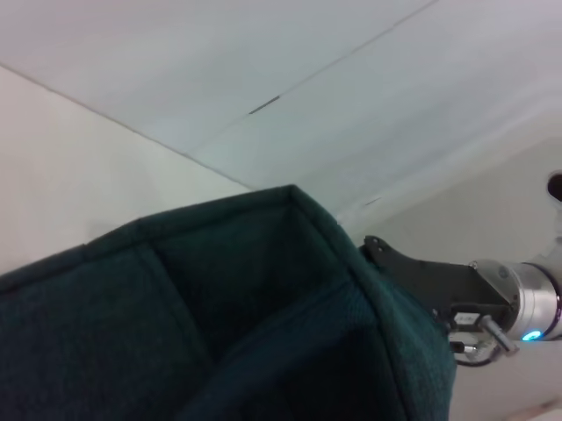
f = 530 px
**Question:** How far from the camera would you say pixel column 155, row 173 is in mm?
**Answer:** The depth of pixel column 155, row 173 is 591 millimetres.

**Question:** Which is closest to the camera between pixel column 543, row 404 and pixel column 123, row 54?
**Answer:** From the camera's viewpoint, the closer of pixel column 543, row 404 and pixel column 123, row 54 is pixel column 123, row 54.

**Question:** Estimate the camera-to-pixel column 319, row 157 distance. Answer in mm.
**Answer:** Seen from the camera, pixel column 319, row 157 lies at a depth of 860 millimetres.

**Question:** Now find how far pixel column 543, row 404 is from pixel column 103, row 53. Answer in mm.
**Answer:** From pixel column 103, row 53 to pixel column 543, row 404 it is 1524 millimetres.

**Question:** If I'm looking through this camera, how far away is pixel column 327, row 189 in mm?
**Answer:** From the lens, pixel column 327, row 189 is about 1038 millimetres away.

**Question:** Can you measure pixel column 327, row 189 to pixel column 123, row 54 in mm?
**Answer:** Taking depth into account, pixel column 327, row 189 and pixel column 123, row 54 are 629 millimetres apart.

